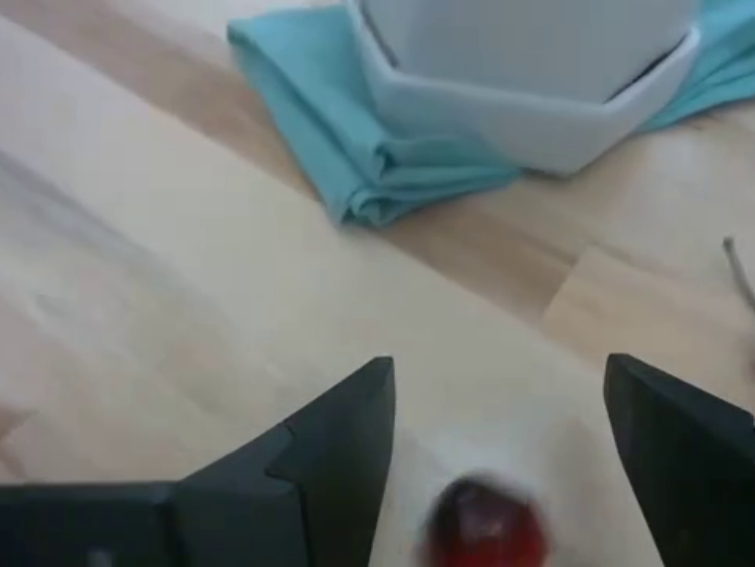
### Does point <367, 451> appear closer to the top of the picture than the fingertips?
No.

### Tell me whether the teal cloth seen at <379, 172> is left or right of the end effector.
left

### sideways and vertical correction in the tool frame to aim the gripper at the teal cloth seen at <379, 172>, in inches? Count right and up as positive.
-1.2, 1.4

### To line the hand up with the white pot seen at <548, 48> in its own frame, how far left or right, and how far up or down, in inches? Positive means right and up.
0.6, 2.7

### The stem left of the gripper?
No.

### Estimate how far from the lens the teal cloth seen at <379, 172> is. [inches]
5.6

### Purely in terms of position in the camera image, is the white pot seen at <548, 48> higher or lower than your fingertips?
Higher.

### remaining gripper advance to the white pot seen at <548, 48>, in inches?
2.3

